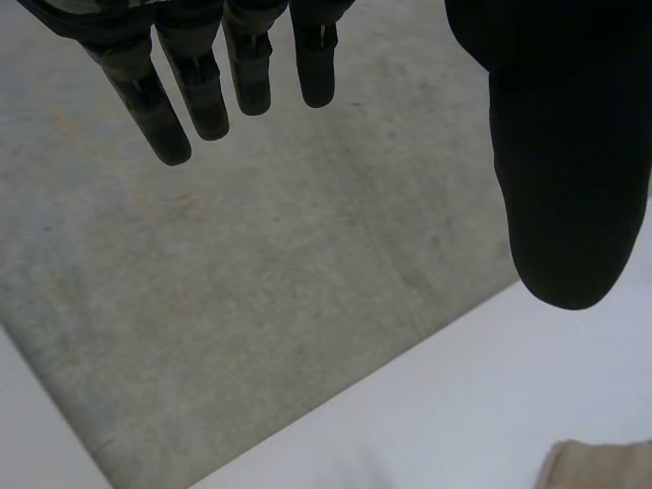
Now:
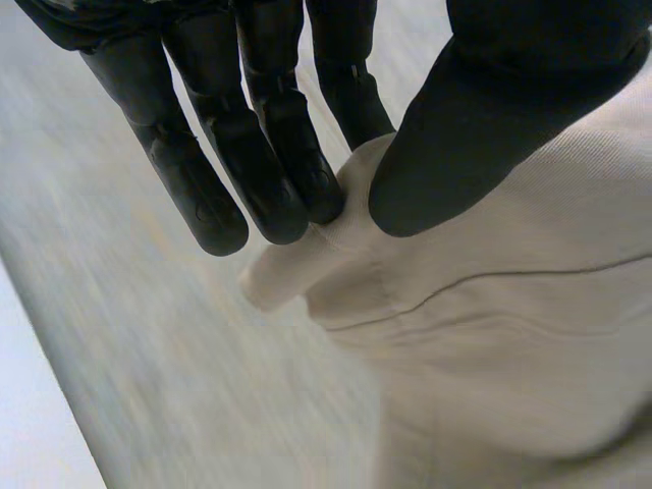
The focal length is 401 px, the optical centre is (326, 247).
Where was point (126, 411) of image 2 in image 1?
[47, 304]
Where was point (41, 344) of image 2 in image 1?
out of view
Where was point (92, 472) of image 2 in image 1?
[14, 358]
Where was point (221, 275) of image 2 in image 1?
[144, 178]
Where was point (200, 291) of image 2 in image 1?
[121, 193]
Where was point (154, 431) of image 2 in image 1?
[77, 323]
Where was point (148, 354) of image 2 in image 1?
[67, 251]
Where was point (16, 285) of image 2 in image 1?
out of view
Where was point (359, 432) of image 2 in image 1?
[272, 327]
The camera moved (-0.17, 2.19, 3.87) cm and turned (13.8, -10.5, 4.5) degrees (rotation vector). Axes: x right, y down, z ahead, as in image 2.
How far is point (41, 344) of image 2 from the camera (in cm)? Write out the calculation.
Match in image 1: out of view, so can't triangulate
Depth by eye: about 60.5 cm
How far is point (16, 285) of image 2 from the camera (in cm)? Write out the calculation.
Match in image 1: out of view, so can't triangulate
Depth by eye: about 62.0 cm
